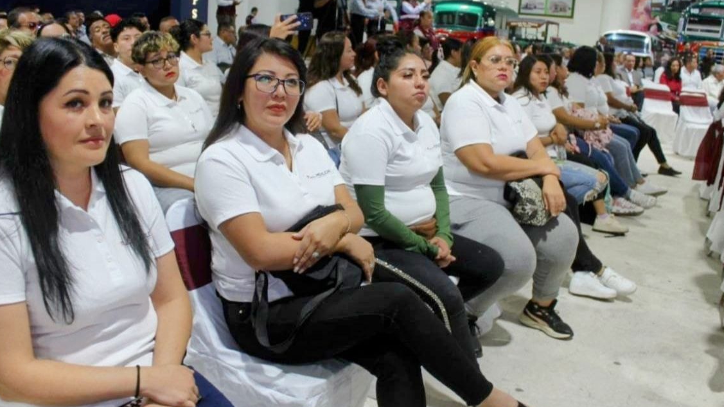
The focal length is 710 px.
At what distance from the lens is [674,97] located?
36.8 feet

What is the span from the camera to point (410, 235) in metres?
2.52

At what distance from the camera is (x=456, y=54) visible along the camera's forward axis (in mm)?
6234

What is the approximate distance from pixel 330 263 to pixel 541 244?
1.55 metres

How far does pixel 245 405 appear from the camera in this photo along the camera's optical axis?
6.57 feet

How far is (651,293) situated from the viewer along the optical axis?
4074mm

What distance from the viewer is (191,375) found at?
5.15ft

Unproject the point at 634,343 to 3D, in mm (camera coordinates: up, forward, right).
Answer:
(-668, 3371, 1302)

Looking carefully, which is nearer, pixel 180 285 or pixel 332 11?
pixel 180 285

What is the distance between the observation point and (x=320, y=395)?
6.37ft

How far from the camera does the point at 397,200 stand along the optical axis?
2.63 metres

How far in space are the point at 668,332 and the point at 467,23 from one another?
37.6ft

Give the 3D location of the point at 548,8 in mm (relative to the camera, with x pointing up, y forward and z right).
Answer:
(6686, 24066, 6411)

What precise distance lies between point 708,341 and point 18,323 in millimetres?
3183

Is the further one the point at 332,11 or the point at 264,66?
the point at 332,11

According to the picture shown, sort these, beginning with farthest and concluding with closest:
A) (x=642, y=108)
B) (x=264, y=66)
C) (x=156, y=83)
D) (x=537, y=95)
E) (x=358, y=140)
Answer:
(x=642, y=108), (x=537, y=95), (x=156, y=83), (x=358, y=140), (x=264, y=66)

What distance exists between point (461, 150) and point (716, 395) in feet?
4.81

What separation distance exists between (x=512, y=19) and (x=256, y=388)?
55.0ft

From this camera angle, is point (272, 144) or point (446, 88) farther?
point (446, 88)

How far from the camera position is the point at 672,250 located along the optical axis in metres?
4.93

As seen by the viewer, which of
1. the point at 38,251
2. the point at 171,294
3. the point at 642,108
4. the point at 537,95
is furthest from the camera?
the point at 642,108

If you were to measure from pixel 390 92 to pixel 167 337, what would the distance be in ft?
4.63

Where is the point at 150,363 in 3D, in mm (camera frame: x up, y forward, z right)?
(-359, 1600, -473)
